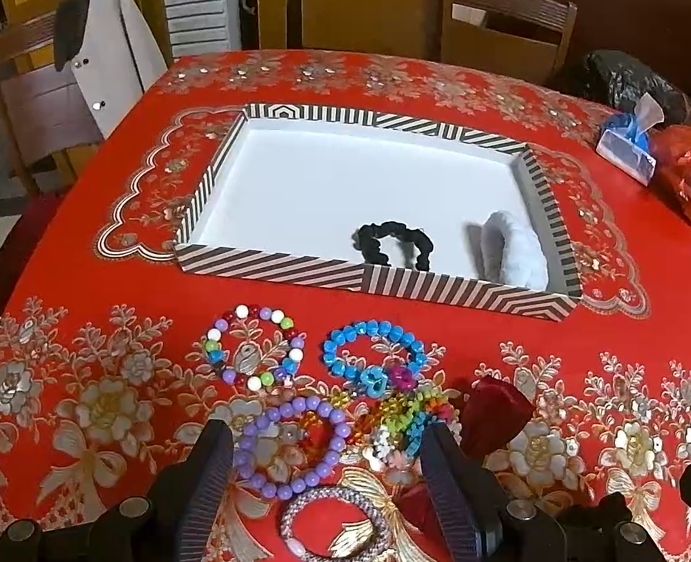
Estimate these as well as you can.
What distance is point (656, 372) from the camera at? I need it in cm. It's about 29.7 centimetres away.
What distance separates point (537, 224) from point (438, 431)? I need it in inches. 13.3 inches
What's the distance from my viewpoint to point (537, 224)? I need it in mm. Approximately 382 millimetres.
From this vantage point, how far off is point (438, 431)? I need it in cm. Depth: 10.8 centimetres.
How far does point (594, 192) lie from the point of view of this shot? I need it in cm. About 46.0 centimetres from the camera.
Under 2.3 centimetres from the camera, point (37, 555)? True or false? False.
